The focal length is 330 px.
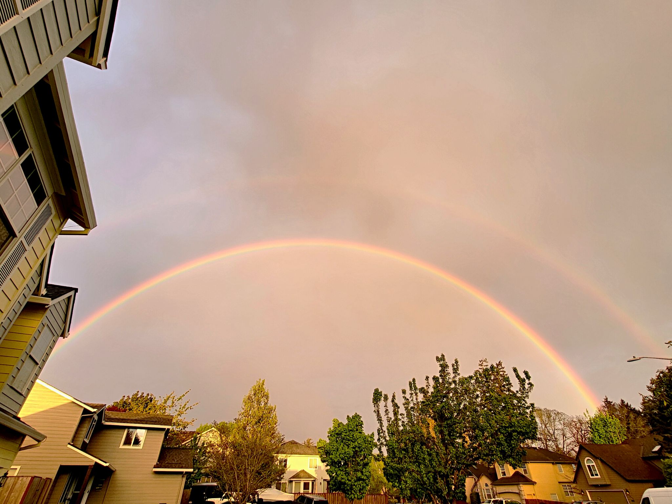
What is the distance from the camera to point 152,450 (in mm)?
25562

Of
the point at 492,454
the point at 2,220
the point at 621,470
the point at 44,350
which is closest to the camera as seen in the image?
the point at 2,220

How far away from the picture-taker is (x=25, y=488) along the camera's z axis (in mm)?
9875

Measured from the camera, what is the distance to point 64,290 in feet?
40.0

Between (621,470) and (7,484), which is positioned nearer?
(7,484)

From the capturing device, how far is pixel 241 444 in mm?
28250

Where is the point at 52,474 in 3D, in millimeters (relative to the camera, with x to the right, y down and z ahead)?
(-16821, 13217, 19766)

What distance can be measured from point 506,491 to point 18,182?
5940 cm

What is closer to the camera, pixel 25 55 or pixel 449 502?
pixel 25 55

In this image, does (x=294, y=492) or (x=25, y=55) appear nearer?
(x=25, y=55)

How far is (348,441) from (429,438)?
13.3m

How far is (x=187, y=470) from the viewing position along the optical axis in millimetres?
25531

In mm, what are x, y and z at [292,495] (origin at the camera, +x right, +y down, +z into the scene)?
(-5028, 28135, 38500)

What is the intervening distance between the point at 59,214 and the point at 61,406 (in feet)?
64.5

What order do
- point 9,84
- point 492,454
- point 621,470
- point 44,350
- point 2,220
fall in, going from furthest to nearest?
point 621,470 → point 492,454 → point 44,350 → point 2,220 → point 9,84

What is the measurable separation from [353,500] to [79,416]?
3215cm

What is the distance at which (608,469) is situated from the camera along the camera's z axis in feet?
119

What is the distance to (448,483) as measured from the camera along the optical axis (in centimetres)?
2823

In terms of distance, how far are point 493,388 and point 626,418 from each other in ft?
168

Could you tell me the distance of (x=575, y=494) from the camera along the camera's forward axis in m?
42.2

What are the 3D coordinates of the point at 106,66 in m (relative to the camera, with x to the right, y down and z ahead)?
(-5.80, -4.70, 8.43)

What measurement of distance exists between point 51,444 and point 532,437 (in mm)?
34979

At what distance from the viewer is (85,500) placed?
22406mm
